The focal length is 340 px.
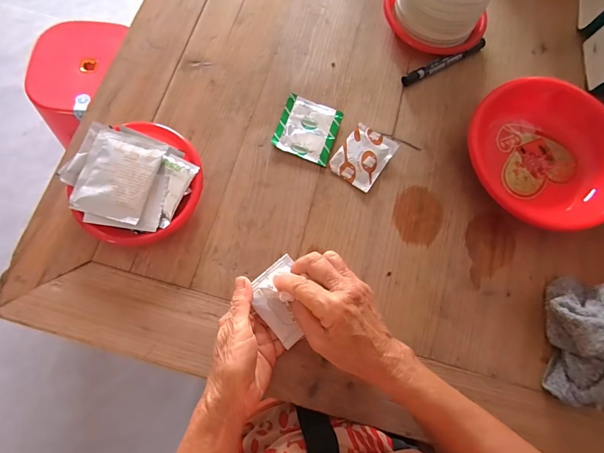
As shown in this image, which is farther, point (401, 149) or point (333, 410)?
point (401, 149)

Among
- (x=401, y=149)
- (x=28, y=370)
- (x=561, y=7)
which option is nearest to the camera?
(x=401, y=149)

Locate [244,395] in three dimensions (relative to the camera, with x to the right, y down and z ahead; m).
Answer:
(-0.050, 0.147, 0.299)

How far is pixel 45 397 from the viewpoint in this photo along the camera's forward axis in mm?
1069

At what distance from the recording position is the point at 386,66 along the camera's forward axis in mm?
473

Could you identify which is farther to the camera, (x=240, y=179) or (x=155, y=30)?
(x=155, y=30)

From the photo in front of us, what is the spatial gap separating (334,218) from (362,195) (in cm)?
4.6

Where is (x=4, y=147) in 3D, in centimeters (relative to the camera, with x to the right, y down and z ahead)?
(-110.2, -29.1, 127.1)

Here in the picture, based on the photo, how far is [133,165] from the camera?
1.235 feet

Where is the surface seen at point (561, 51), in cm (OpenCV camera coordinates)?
(37.7, -25.4, 49.9)

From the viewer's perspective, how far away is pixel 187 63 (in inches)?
17.91

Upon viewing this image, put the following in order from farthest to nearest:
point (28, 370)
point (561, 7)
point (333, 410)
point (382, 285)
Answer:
point (28, 370), point (561, 7), point (382, 285), point (333, 410)

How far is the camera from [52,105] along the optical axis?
863 mm

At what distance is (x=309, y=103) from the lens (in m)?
0.446

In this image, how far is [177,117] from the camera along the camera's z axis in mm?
432

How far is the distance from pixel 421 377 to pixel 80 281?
0.363 metres

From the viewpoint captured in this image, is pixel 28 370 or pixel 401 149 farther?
pixel 28 370

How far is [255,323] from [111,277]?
0.561 feet

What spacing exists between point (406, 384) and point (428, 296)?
0.133m

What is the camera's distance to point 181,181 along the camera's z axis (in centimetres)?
38.9

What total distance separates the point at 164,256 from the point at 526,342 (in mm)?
420

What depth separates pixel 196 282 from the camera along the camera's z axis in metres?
0.385

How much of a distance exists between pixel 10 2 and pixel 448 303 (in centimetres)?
203.6
